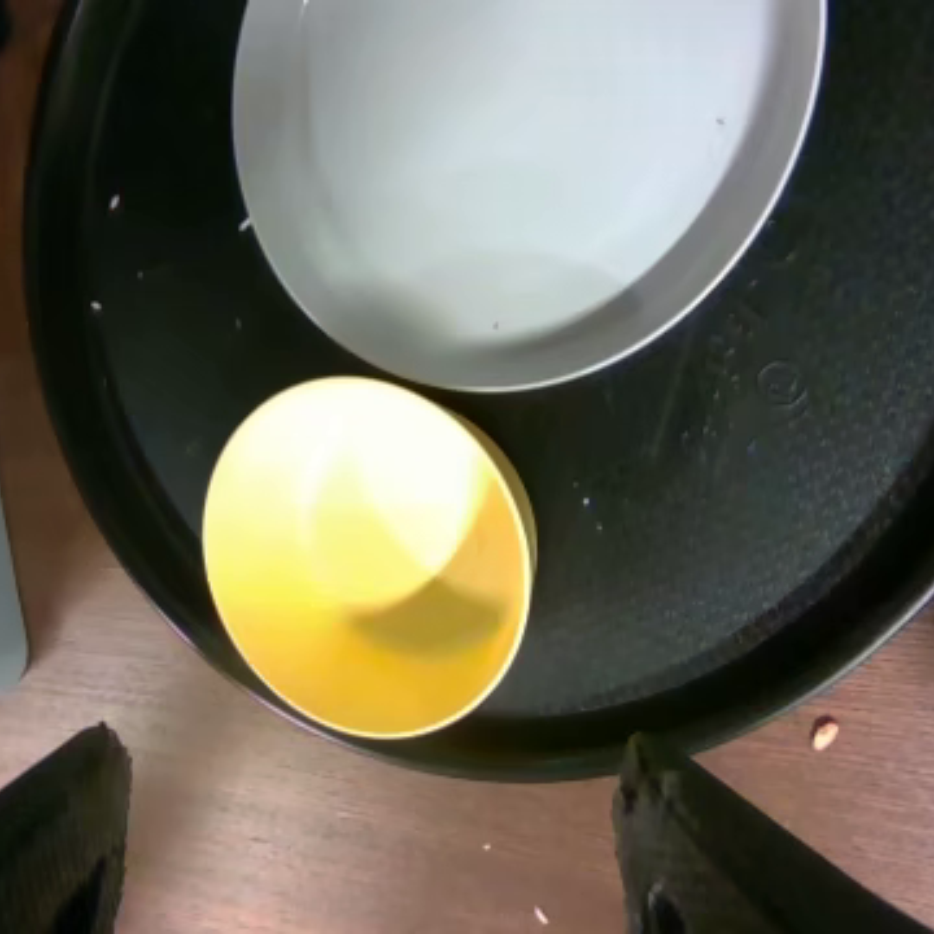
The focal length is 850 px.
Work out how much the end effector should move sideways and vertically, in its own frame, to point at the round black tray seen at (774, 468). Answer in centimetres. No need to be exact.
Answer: Right: 12 cm, down: 4 cm
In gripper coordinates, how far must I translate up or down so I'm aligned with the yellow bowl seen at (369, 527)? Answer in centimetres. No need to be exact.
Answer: Down: 8 cm
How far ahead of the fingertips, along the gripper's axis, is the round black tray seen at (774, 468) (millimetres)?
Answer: Roughly 159 mm
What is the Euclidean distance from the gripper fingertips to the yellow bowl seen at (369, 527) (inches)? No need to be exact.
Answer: Roughly 9 in
